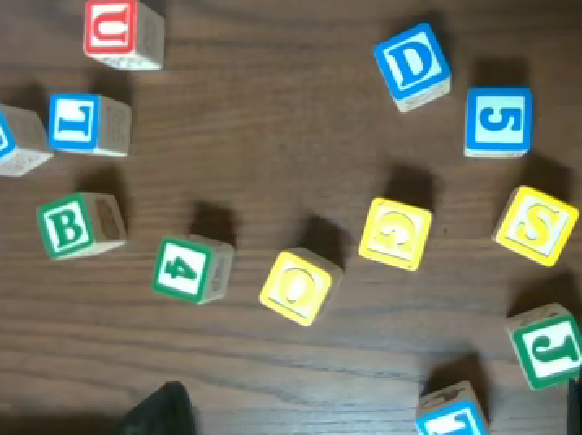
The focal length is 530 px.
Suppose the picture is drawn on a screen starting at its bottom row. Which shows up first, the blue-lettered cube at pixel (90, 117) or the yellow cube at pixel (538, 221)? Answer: The yellow cube
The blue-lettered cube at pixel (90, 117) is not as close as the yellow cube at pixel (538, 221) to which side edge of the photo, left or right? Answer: Right
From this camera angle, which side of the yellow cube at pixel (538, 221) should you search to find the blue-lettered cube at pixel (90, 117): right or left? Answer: Left
